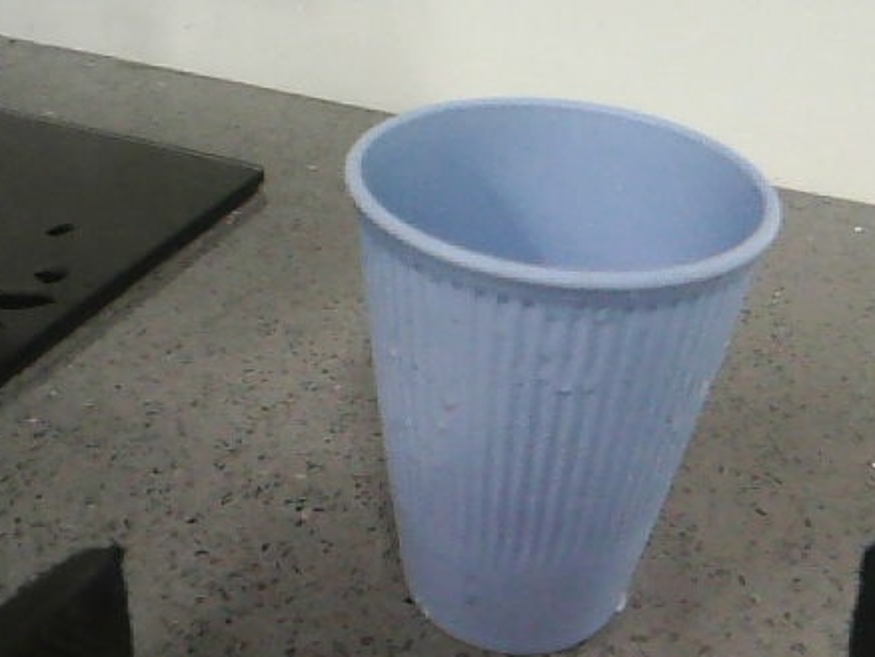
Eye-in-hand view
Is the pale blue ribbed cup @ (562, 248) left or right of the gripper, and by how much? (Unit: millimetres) right by 14
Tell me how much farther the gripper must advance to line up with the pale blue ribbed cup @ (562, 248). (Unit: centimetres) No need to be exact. 12
